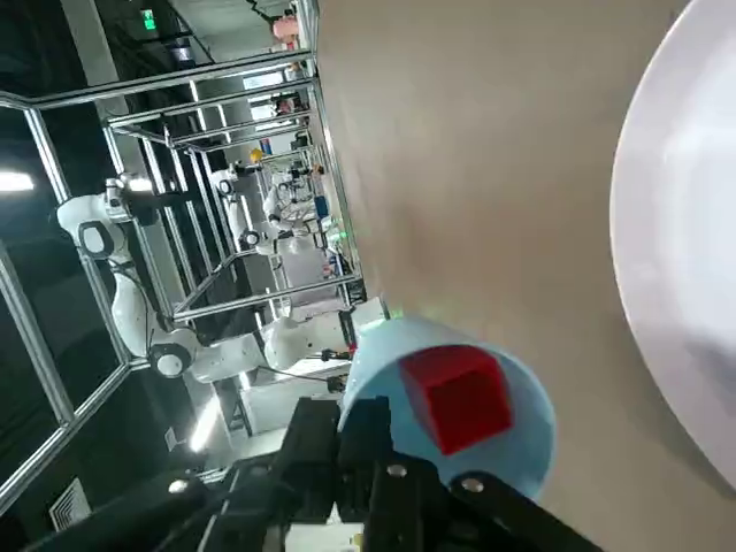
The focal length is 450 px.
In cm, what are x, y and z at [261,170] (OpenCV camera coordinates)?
(-126.5, -126.6, 511.2)

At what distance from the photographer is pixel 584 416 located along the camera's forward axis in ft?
0.967

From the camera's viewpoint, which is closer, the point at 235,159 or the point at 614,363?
the point at 614,363

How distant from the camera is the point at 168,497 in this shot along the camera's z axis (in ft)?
0.308

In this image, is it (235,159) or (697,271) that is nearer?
(697,271)

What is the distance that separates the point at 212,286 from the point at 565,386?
5.069 meters

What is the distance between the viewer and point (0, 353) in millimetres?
3160

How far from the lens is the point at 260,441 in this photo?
5.849m

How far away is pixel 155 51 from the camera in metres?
5.355

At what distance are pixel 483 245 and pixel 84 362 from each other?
452.0 cm

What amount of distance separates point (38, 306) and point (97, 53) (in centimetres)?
261.9

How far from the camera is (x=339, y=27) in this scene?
959 mm

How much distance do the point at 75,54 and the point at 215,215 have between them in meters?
2.059

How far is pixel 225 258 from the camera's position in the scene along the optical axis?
5392 millimetres

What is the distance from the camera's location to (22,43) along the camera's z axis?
361.5cm

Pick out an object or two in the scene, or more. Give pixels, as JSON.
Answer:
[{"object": "cube-shaped red block", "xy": [459, 397]}]

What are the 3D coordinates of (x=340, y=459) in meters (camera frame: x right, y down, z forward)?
(-0.008, 0.045, 0.112)

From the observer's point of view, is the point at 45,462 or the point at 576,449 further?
the point at 45,462
